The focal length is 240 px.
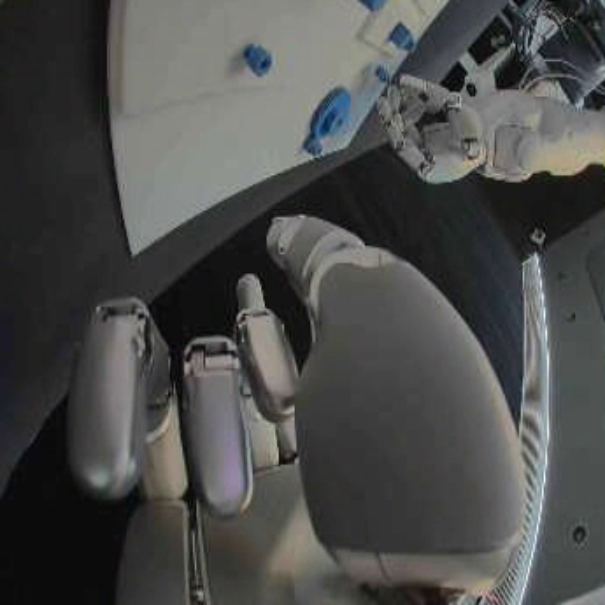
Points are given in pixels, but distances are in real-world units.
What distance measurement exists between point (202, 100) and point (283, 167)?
18.6 cm

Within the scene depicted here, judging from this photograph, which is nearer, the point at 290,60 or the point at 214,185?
the point at 290,60

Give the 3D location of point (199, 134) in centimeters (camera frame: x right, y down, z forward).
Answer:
(-7.5, -9.8, 14.9)

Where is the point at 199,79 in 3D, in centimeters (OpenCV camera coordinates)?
(-6.1, -10.4, 10.9)

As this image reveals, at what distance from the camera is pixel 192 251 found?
28.6 cm

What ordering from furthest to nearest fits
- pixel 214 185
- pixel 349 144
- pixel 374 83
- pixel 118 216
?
pixel 349 144
pixel 374 83
pixel 214 185
pixel 118 216

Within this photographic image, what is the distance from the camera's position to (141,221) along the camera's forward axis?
0.165m

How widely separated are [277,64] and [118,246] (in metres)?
0.175

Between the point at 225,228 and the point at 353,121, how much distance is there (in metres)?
0.250

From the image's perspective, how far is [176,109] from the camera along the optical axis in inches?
4.51

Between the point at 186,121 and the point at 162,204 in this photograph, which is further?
the point at 162,204

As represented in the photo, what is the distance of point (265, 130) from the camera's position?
0.690 ft

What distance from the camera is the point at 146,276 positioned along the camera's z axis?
0.771ft

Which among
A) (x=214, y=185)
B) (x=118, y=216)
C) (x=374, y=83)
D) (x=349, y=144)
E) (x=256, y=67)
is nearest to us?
(x=256, y=67)

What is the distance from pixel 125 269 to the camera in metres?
0.197

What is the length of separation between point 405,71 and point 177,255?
0.430 meters

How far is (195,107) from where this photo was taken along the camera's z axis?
0.126m

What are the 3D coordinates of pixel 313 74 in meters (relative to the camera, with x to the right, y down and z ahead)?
(0.007, -0.171, 0.185)

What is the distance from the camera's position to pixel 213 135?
0.532ft

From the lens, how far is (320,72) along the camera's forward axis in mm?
191

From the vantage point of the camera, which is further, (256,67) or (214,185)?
(214,185)

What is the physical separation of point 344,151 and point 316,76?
29.6 cm

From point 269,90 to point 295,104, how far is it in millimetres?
53
